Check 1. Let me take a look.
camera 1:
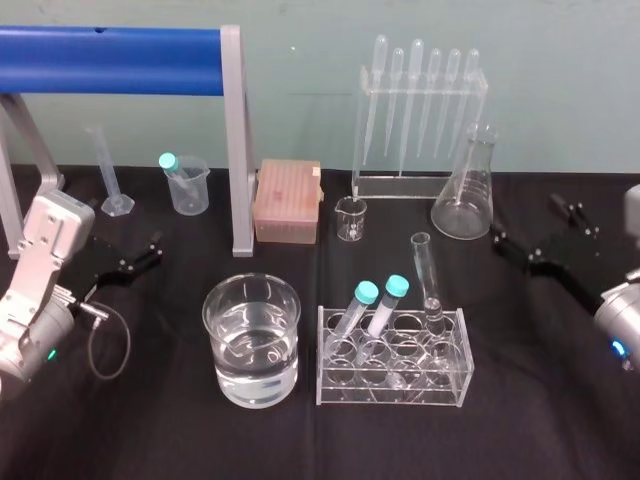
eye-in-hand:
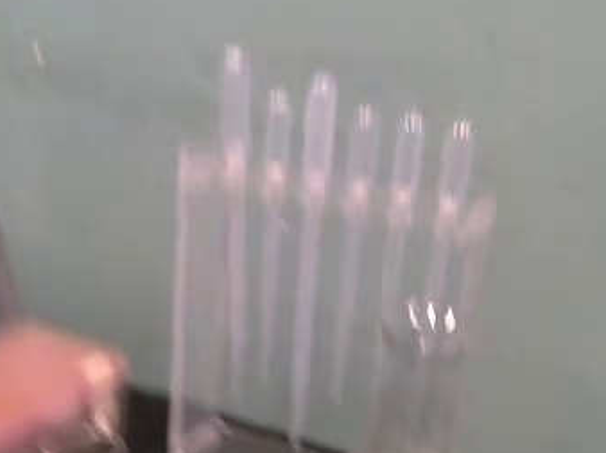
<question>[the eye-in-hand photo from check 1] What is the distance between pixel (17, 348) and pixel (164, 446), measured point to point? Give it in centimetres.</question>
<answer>10.9</answer>
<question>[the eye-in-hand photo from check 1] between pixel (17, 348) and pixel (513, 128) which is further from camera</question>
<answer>pixel (513, 128)</answer>
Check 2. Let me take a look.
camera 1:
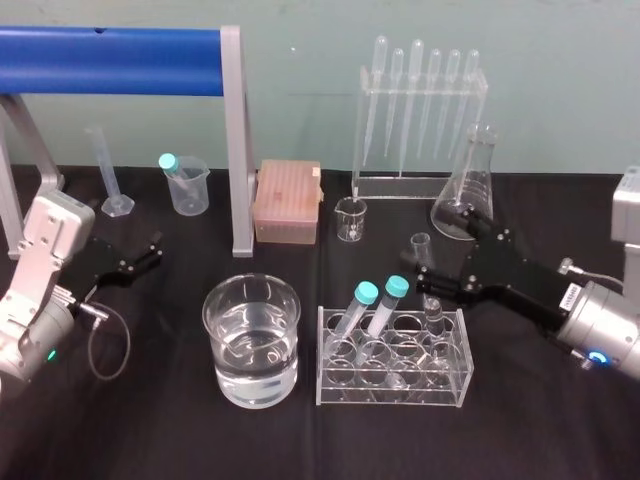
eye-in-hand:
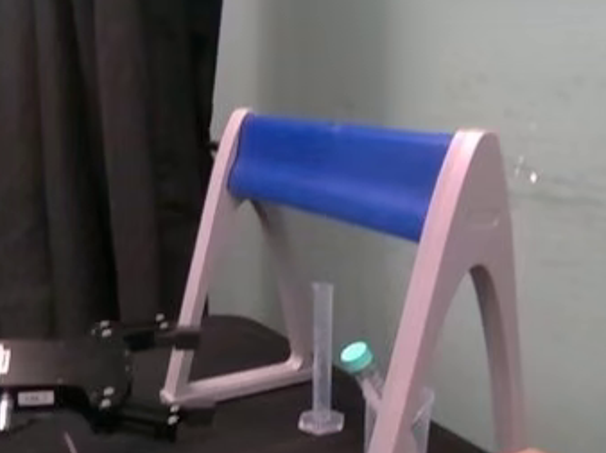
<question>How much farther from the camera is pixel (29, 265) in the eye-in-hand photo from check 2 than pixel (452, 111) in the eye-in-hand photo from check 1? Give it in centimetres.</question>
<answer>56.2</answer>
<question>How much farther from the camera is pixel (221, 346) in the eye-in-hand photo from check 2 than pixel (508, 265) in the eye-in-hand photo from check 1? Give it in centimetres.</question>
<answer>19.7</answer>
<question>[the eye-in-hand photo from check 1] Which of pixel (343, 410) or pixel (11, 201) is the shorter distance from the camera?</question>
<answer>pixel (343, 410)</answer>
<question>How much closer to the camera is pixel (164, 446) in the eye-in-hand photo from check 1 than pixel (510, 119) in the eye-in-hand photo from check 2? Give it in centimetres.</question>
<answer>43.8</answer>
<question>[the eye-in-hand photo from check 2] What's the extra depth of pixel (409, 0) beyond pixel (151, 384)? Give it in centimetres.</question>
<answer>29.2</answer>
